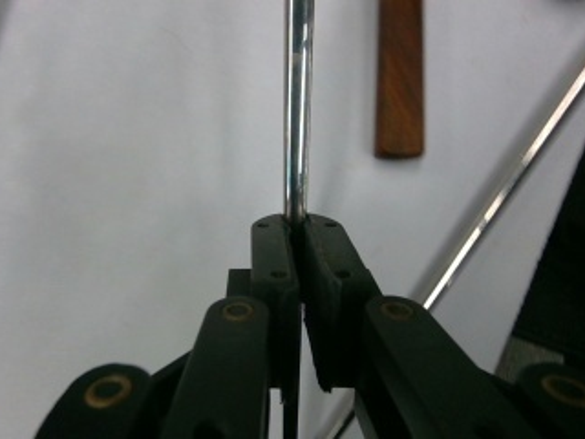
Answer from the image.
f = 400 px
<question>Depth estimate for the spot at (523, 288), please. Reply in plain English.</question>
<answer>From the look of it, the spot at (523, 288) is 0.145 m from the camera.</answer>
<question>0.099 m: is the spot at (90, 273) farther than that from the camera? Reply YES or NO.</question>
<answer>YES</answer>
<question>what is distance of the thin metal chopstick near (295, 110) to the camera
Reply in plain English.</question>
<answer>The z-distance from the camera to the thin metal chopstick near (295, 110) is 0.088 m.</answer>
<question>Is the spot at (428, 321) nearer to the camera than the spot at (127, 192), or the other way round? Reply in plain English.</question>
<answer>For the spot at (127, 192) versus the spot at (428, 321), closer to the camera is the spot at (428, 321).</answer>
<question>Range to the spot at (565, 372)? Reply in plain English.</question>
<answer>From the lens, the spot at (565, 372) is about 0.061 m away.</answer>
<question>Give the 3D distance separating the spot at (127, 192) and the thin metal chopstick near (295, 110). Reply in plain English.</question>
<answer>The actual distance between the spot at (127, 192) and the thin metal chopstick near (295, 110) is close to 0.081 m.</answer>
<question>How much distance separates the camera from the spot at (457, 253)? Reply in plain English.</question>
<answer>The spot at (457, 253) appears at a camera distance of 0.144 m.</answer>
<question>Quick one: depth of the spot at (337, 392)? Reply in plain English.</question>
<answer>The spot at (337, 392) has a depth from the camera of 0.138 m.</answer>
